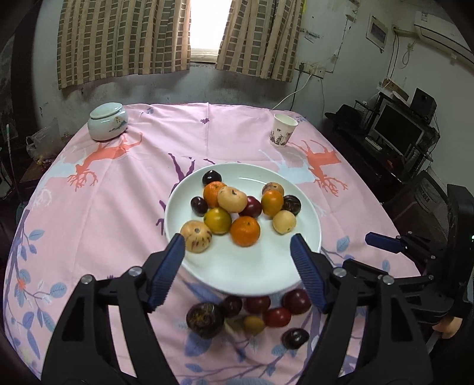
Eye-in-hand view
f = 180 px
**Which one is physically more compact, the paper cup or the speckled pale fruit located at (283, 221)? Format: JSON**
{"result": "speckled pale fruit"}

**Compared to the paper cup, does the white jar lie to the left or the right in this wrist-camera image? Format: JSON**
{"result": "left"}

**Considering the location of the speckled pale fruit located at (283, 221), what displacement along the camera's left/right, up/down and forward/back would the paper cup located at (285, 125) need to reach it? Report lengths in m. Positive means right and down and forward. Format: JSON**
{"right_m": -0.054, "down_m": 0.221, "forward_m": -0.174}

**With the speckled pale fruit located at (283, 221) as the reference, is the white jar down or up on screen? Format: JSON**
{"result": "up"}

